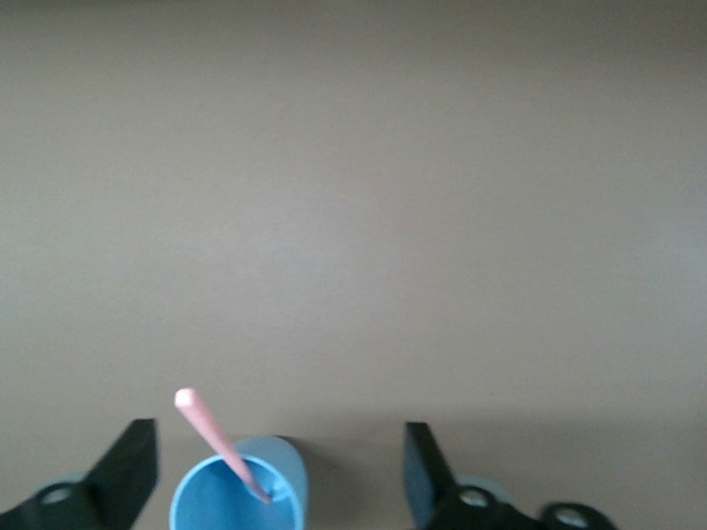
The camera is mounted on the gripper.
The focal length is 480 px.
How far in front of the end effector tip, along its axis, is the light-blue cup, in mm?
About 145 mm
Figure out whether the light-blue cup lies left or right of the hand.
Left
